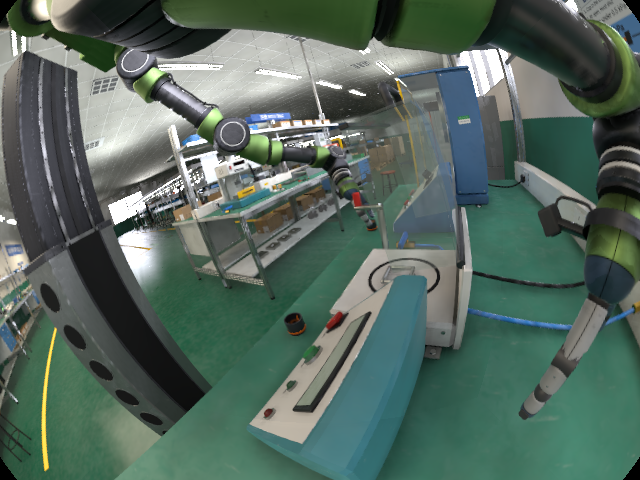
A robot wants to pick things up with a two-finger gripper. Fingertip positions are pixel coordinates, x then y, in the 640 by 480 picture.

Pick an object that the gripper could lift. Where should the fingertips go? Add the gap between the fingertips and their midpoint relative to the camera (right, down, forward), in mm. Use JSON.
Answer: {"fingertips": [[282, 336], [312, 322]], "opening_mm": 59, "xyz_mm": [-41, 162, 399]}

